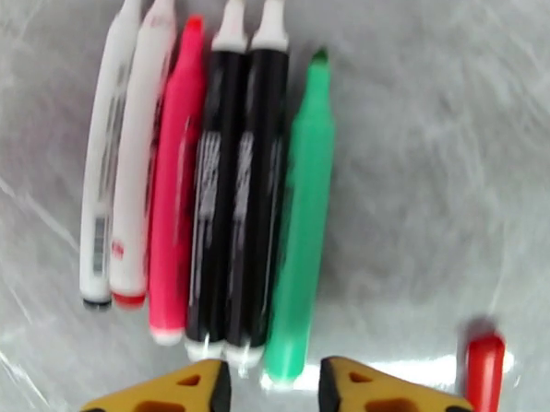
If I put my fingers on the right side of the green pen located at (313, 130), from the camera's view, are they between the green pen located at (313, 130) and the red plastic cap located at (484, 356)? yes
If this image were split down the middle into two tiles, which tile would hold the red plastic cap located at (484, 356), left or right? right
